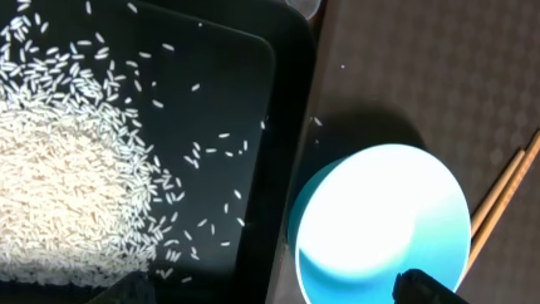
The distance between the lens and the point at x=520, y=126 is 328 millimeters.
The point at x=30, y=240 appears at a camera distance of 221 millimeters.
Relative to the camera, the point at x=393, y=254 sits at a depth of 293 millimeters.
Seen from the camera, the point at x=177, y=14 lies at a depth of 239 millimeters.
